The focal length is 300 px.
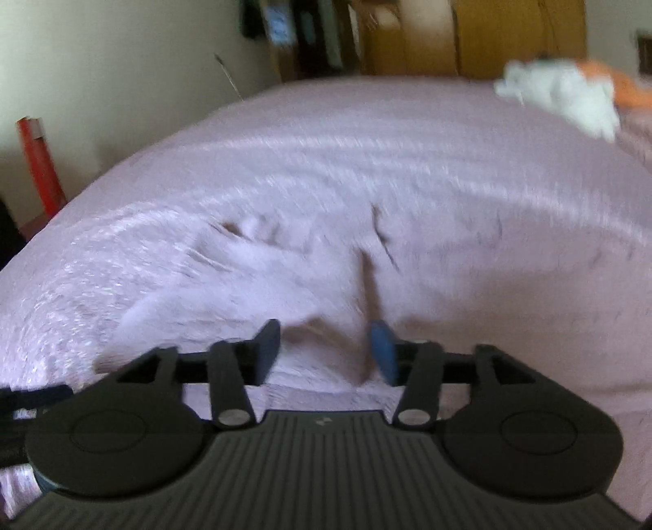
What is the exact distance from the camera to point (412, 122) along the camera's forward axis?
1.986ft

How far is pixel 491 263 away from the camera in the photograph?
254 mm

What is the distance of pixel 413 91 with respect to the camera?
90.4 cm

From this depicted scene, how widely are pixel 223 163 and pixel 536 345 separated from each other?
0.556 m

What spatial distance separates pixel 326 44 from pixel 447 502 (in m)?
3.673

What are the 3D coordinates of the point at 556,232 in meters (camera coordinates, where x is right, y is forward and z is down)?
(0.260, 0.271, -0.023)

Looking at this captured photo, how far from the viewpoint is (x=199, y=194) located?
0.443 metres

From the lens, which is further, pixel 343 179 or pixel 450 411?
pixel 343 179

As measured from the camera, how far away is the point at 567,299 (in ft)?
0.672

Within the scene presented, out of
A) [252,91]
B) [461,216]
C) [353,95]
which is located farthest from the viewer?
[252,91]

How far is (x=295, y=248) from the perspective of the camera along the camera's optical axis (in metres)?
0.308

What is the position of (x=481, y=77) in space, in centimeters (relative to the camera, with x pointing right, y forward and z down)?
(128.6, 197.0, -144.9)

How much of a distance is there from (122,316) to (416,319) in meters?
0.282

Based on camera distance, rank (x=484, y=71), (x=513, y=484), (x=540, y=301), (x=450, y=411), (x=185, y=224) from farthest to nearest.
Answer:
(x=484, y=71) > (x=185, y=224) > (x=540, y=301) > (x=450, y=411) > (x=513, y=484)

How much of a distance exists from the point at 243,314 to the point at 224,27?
2.814 m

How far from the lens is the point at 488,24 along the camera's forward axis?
1.668m

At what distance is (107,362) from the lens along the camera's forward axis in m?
0.188

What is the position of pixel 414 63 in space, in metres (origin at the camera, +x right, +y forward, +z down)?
(0.755, 2.155, -1.610)

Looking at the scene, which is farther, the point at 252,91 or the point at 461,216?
the point at 252,91

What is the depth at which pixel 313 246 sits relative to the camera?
30.7 centimetres

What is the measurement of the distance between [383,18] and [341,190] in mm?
2625

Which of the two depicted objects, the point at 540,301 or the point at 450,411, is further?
the point at 540,301

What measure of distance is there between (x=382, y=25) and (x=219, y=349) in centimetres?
291.4
